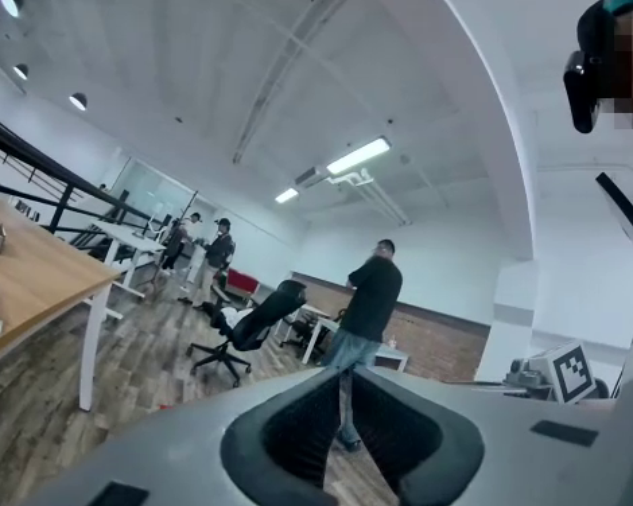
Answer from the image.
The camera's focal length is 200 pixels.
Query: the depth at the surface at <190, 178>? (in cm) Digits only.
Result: 511.6
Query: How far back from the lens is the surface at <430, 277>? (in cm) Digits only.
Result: 248.5
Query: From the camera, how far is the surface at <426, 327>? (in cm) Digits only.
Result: 229.0
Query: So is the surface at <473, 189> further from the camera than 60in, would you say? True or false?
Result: true
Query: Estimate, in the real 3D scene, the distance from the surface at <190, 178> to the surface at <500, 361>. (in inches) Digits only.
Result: 281.5
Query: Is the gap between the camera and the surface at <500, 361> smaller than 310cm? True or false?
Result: true
